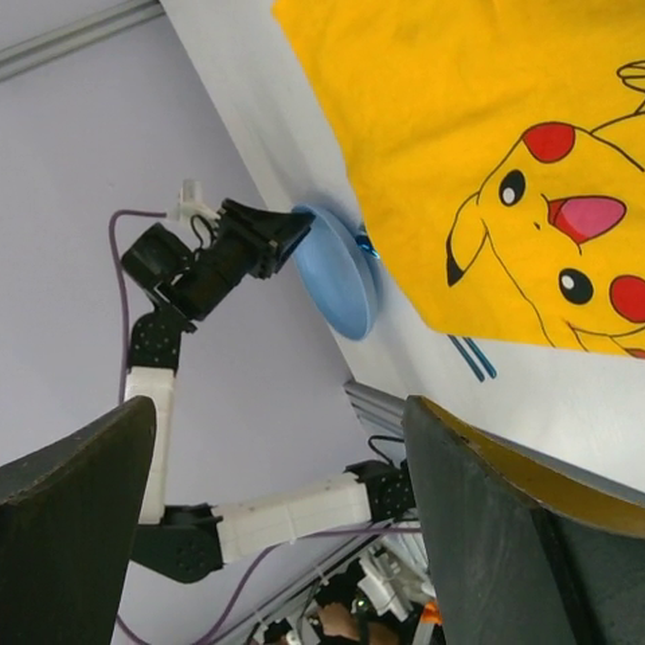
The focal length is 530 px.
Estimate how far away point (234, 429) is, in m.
0.959
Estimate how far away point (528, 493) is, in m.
0.080
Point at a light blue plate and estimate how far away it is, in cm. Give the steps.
Location: (335, 269)
Opposite edges: (308, 204), (361, 337)
Apparent span = √((361 - 308)² + (337 - 204)²) = 143 px
True span ≈ 20.4 cm
Distance = focal length × true span / apparent span = 530 × 20.4 / 143 = 75.6 cm
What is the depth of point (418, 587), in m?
1.421
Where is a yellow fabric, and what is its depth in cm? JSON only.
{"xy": [589, 251], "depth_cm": 35.3}
